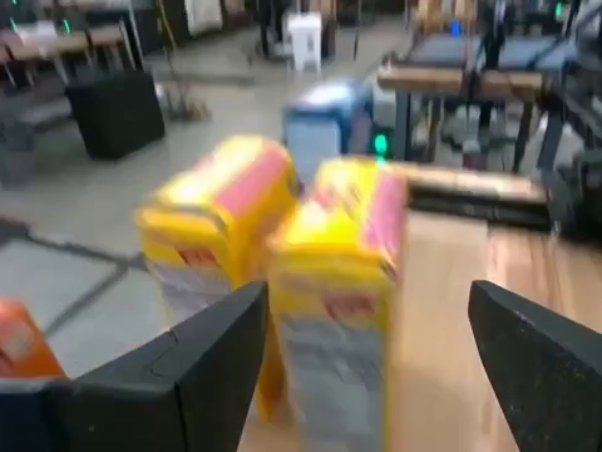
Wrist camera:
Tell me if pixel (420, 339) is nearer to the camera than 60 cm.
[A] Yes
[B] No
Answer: [A]
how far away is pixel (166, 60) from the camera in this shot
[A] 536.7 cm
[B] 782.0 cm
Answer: [A]
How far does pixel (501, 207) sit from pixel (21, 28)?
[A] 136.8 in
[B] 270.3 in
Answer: [A]
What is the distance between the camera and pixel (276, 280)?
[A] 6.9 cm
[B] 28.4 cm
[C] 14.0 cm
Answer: [C]
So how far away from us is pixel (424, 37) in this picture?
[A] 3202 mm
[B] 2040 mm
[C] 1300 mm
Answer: [B]
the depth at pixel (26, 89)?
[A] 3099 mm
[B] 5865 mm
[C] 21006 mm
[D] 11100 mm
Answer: [A]
